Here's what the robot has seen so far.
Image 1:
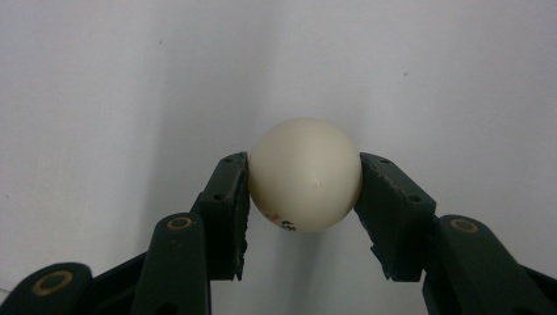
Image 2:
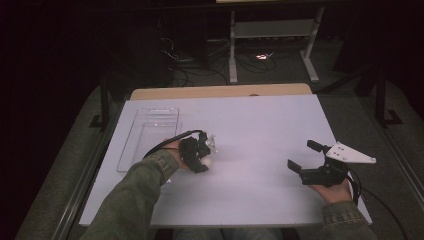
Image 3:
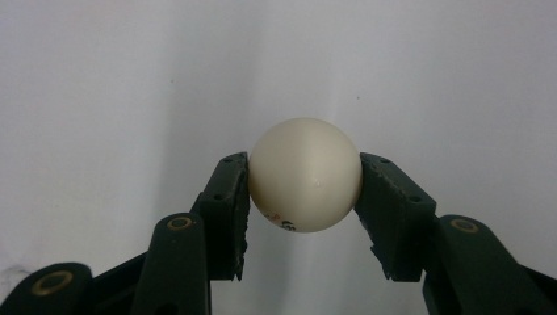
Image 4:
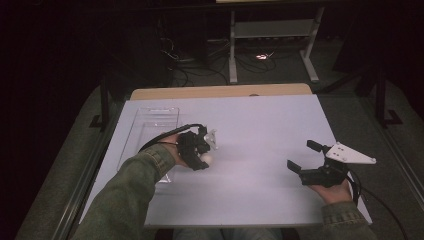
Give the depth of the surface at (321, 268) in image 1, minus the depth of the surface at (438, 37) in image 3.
-2.9 cm
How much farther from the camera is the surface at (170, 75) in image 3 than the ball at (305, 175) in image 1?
12.5 cm
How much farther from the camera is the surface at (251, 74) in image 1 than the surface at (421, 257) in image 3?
7.9 cm
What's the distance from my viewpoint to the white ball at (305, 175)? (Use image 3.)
About 7.6 cm
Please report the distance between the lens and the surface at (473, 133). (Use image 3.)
About 17.3 cm
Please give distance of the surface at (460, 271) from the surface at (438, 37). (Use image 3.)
About 16.9 cm
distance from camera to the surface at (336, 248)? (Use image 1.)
About 14.5 cm
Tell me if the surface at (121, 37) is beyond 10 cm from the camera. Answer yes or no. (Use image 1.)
Yes
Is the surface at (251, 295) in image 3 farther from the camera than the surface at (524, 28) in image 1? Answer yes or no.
Yes
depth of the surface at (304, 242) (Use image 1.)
About 14.7 cm
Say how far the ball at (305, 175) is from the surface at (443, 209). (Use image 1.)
About 9.8 cm
